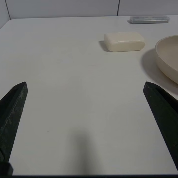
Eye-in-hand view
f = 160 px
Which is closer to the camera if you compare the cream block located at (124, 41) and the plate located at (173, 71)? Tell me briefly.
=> The plate is nearer.
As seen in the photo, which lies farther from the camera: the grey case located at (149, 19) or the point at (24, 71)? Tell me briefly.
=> That would be the grey case located at (149, 19).
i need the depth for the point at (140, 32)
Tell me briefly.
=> It's roughly 51.0 cm from the lens.
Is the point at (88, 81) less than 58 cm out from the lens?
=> Yes.
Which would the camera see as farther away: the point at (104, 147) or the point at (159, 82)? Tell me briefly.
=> That's the point at (159, 82).
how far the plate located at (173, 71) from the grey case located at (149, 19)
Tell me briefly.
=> It's about 34.6 cm.
